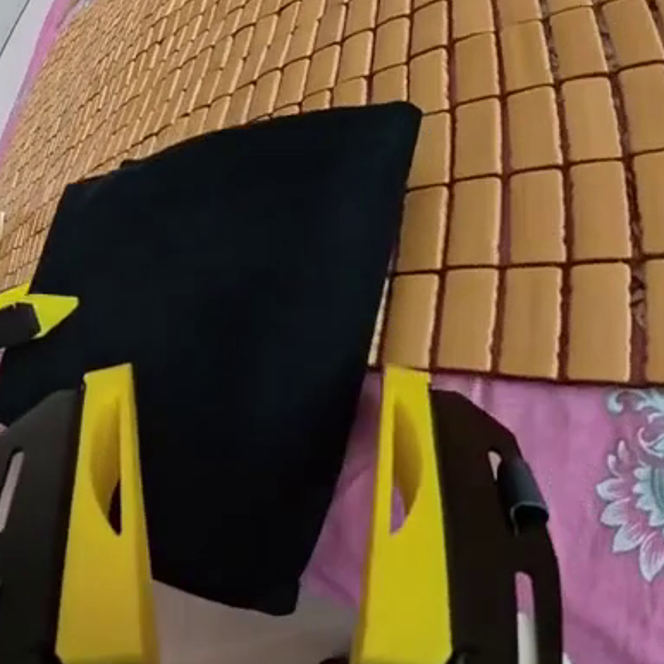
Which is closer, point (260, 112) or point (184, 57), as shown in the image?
point (260, 112)

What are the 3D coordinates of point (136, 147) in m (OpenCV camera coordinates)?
(-0.153, -0.153, 0.352)

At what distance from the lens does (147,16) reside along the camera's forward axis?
44.5 cm

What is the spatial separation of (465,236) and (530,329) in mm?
41

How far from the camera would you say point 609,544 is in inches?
4.52

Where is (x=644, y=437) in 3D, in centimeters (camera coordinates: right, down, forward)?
(8.6, 2.7, 11.6)

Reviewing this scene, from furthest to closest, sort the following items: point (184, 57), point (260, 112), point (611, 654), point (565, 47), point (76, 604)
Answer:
point (184, 57) > point (260, 112) > point (565, 47) > point (611, 654) > point (76, 604)

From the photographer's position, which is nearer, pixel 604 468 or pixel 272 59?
pixel 604 468

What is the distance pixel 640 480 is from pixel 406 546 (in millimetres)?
83

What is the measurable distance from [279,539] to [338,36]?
24.8 cm

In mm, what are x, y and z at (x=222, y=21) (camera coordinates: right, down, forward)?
(-78, -249, 333)

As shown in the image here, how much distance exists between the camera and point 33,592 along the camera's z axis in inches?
2.16

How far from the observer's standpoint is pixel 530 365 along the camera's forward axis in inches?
5.46

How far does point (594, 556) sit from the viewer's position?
117 millimetres

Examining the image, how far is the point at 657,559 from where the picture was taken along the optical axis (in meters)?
0.106

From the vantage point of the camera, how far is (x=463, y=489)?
0.084 meters

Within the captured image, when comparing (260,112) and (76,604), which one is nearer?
(76,604)

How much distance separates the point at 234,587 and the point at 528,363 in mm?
134

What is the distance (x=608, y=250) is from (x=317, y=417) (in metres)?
0.110

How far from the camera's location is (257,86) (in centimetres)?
26.6

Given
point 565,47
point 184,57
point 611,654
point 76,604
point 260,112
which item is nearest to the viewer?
point 76,604

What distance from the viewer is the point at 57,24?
2.880 feet

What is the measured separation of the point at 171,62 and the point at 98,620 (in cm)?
43.1
